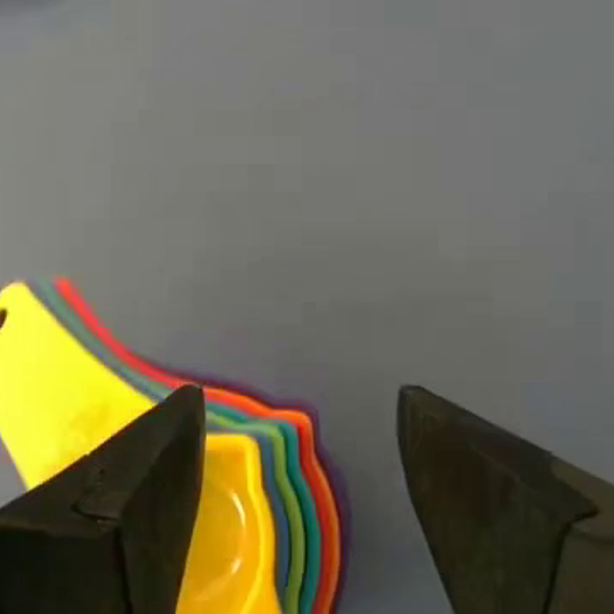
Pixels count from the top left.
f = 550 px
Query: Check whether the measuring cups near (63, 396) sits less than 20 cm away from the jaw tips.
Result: yes
